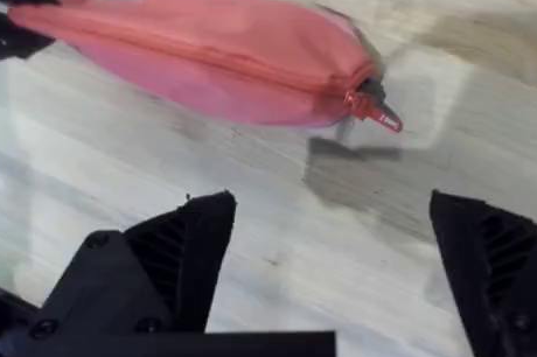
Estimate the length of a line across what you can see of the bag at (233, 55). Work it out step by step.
Physical span ≈ 21.9 cm
Endpoints: (10, 14), (366, 80)
Span in the image = √((366 − 10)² + (80 − 14)²) = 362 px
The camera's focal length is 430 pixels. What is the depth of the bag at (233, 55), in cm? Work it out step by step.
Distance = focal length × physical span ÷ span in the image = 430 × 21.9 ÷ 362 = 26.0 cm
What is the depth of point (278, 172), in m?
0.349
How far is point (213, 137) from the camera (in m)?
0.355
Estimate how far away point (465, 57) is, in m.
0.297
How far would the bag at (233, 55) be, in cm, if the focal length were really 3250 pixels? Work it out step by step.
Distance = focal length × physical span ÷ span in the image = 3250 × 21.9 ÷ 362 = 196.6 cm
